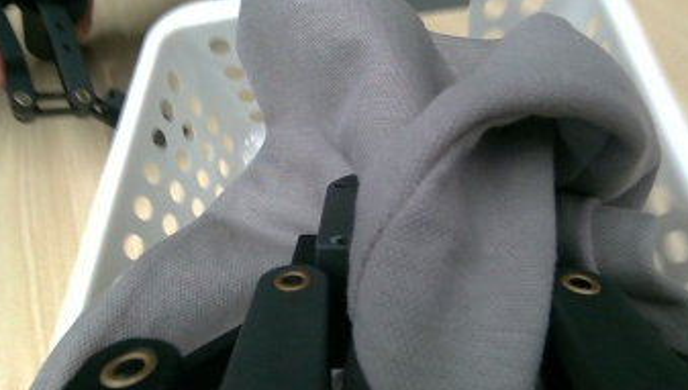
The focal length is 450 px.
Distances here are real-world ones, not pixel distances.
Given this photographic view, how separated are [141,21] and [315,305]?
30.1 cm

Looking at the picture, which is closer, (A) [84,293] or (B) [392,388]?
(B) [392,388]

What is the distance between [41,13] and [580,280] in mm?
245

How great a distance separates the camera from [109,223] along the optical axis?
0.455 ft

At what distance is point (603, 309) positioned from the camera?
64 millimetres

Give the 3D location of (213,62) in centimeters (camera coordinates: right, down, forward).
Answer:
(-5.6, -5.7, 19.0)

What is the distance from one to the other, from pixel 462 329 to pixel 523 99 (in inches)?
1.49

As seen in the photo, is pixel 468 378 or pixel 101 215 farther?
pixel 101 215

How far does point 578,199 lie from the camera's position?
0.095 m

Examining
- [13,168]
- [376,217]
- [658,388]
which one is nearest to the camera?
[658,388]

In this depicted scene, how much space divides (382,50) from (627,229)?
0.216 ft

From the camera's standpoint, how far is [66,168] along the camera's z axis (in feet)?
0.829

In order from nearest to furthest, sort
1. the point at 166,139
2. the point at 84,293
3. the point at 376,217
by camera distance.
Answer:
the point at 376,217 < the point at 84,293 < the point at 166,139

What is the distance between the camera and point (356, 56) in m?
0.098

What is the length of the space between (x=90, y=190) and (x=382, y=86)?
0.207m

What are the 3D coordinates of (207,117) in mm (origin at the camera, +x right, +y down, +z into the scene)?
(-61, -35, 202)

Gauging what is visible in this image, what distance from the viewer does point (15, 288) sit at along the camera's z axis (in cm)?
22.3

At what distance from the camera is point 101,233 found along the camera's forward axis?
5.36 inches

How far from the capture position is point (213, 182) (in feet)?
0.681

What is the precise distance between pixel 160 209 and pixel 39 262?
107mm

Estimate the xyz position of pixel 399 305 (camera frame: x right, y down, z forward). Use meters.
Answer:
(0.008, 0.016, 0.067)

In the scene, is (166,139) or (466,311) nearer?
(466,311)

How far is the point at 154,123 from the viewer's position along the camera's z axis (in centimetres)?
16.5
